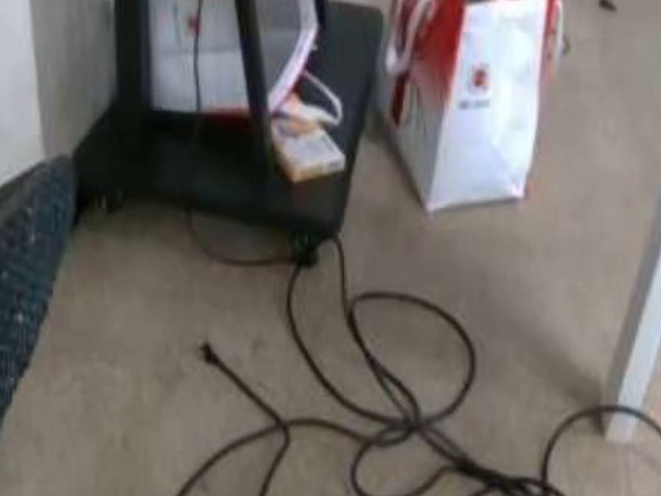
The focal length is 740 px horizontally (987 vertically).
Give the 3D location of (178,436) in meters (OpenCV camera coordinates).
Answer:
(-0.184, 0.168, 0.901)

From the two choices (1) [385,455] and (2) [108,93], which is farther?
(2) [108,93]

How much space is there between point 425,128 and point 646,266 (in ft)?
1.605

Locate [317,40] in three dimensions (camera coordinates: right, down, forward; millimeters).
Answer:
(-28, -321, 1489)

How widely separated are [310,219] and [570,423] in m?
0.412

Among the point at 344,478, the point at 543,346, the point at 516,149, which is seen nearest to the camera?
the point at 344,478

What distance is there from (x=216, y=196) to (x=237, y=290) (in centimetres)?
11.4

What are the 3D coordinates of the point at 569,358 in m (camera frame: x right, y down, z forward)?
(0.337, 0.115, 1.068)

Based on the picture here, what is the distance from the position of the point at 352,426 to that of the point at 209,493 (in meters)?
0.188

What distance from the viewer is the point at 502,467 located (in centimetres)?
91.8

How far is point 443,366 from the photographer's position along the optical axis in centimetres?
103.0

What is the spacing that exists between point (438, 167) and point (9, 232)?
1177mm

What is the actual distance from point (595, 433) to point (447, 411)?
0.184 m

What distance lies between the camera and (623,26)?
6.371ft

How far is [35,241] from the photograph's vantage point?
3.82 inches

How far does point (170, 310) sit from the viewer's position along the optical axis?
104.0cm

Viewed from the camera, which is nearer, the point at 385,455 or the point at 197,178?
the point at 385,455

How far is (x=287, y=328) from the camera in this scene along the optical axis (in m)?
1.042

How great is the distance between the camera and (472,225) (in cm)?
125.8

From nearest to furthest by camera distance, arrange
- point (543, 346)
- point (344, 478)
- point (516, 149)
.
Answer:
1. point (344, 478)
2. point (543, 346)
3. point (516, 149)

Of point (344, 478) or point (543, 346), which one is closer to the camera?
point (344, 478)

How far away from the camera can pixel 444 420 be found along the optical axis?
96.3 cm

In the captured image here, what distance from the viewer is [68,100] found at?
109.6 cm
